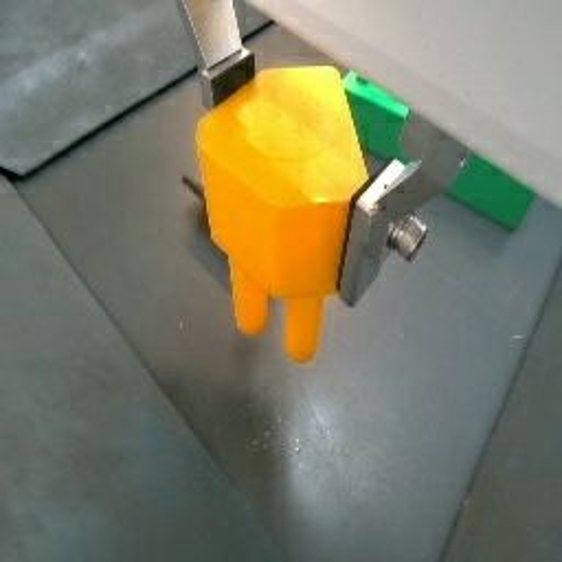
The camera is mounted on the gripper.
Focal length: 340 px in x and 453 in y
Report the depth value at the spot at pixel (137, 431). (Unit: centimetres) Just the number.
23.2
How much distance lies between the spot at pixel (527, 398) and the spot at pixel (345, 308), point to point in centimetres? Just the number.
15.2
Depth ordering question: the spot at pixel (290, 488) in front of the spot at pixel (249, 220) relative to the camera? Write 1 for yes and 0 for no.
0
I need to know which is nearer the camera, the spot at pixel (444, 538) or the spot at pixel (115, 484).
spot at pixel (115, 484)
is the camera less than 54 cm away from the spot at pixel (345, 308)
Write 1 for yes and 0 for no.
1
